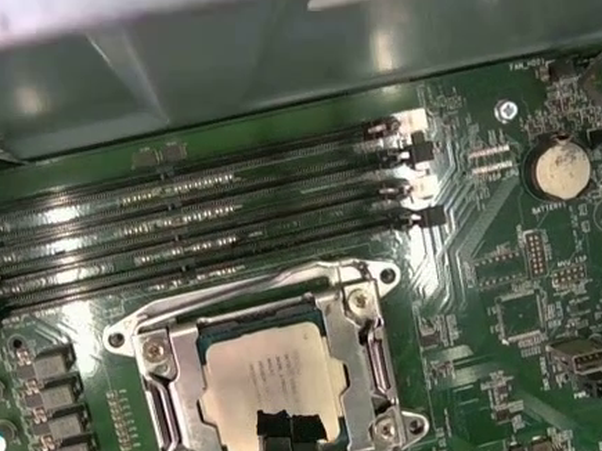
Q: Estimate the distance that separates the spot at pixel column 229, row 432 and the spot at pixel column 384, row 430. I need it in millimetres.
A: approximately 55 mm
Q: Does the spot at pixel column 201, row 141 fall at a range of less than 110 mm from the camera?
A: nope
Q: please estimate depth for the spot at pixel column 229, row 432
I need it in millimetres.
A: approximately 182 mm
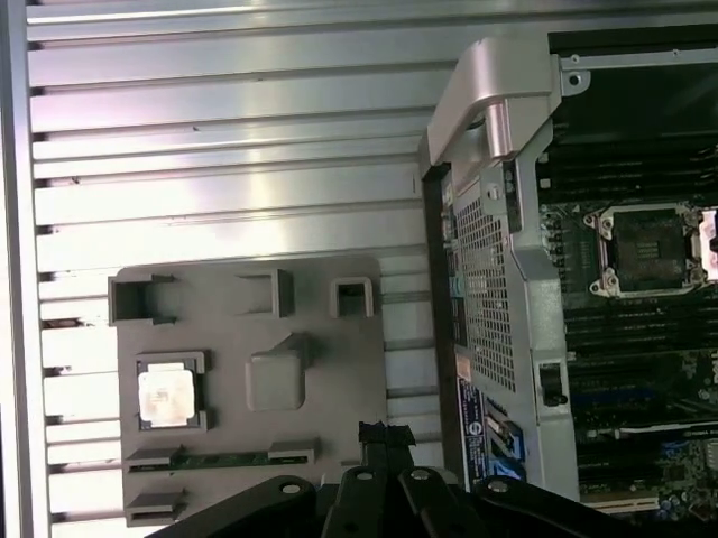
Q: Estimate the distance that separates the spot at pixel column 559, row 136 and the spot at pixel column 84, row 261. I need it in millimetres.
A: approximately 400 mm
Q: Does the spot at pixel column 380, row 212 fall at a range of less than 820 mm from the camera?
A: yep
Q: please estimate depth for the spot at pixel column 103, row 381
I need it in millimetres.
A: approximately 366 mm
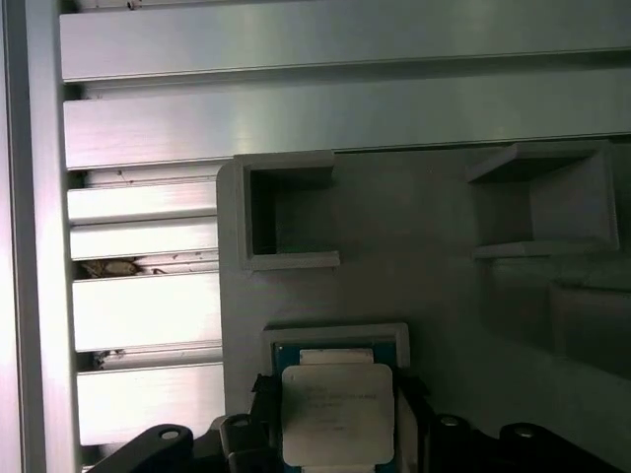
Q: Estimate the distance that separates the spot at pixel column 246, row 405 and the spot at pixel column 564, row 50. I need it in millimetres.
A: approximately 213 mm
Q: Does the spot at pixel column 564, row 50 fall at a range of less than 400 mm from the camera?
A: yep
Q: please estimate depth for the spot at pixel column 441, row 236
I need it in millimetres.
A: approximately 167 mm
